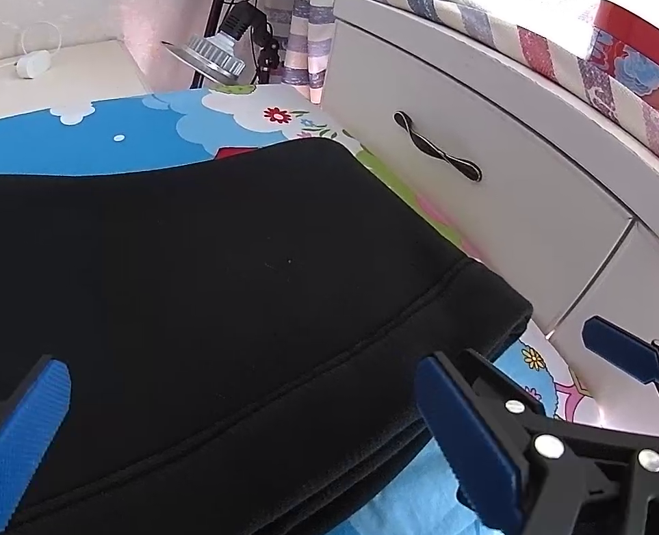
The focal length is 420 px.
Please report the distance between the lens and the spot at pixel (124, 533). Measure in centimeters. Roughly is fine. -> 12 cm or so.
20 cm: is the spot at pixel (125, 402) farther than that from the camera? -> nope
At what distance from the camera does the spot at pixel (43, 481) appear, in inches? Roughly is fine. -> Approximately 5 in.
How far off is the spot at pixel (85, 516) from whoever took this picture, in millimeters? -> Close to 119 mm.
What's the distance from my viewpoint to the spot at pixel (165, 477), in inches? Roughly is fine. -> 6 in from the camera.
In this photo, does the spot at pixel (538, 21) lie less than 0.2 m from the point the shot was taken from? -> nope
